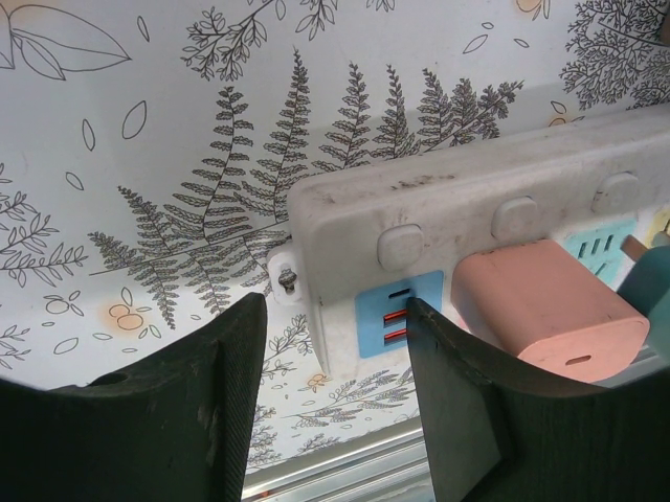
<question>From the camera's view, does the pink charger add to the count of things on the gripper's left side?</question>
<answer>no</answer>
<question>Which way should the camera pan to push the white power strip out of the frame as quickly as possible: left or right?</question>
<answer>left</answer>
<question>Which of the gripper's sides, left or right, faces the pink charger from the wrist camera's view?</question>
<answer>right</answer>
